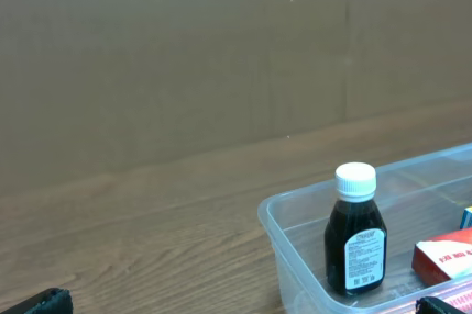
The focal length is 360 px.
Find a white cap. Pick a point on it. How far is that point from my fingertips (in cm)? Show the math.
Where the fingertips would meet: at (237, 309), depth ≈ 9.5 cm
White cap: at (355, 175), depth ≈ 26.8 cm
Forward = object depth − fingertip depth = 26.8 − 9.5 = 17.3 cm
Right of the fingertips ≈ 8.7 cm
Down from the fingertips ≈ -4.0 cm
Total distance = √(forward² + right² + down²) = √(17.3² + 8.7² + (-4.0)²) = 19.8 cm
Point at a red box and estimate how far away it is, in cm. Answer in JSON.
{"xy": [468, 249], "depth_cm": 29.8}
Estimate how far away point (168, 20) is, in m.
0.52
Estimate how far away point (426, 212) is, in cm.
34.3
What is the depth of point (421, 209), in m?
0.34
